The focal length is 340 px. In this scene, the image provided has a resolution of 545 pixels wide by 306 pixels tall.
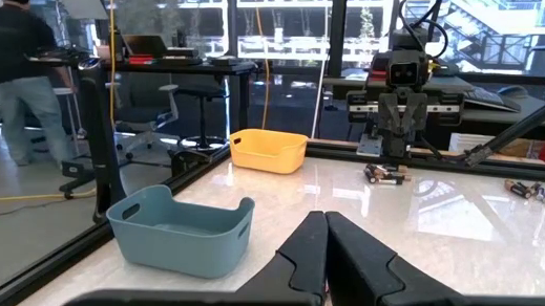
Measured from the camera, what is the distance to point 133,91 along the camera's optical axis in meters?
3.459

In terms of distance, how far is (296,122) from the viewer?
3.173 meters

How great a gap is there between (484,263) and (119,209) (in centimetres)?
43.8

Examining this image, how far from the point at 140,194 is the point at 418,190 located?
45.9 cm

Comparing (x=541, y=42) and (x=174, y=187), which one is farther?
(x=541, y=42)

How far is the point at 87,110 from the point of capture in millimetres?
2032

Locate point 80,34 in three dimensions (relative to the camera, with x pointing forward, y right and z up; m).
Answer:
(3.411, -1.871, 1.158)

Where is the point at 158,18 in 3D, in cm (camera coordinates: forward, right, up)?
(334.0, -109.2, 128.7)

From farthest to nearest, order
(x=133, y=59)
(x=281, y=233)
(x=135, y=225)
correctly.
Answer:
(x=133, y=59)
(x=281, y=233)
(x=135, y=225)

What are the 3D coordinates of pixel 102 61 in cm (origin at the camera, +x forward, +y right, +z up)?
(210.6, -102.6, 55.3)

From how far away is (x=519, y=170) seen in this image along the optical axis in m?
0.651

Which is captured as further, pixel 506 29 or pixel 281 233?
pixel 506 29

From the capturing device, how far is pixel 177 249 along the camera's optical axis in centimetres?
34.6

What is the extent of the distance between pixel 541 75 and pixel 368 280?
302.3 centimetres

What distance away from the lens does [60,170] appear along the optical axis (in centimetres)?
301.1

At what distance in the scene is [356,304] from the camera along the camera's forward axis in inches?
2.62

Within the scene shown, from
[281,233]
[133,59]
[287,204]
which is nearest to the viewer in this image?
[281,233]

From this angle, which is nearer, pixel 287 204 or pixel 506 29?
pixel 287 204

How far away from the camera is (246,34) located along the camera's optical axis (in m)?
3.126

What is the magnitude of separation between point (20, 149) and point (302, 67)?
2.608 metres

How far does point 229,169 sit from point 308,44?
8.265ft

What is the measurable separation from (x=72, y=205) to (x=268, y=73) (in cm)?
179.9

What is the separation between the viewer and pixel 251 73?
227.5cm
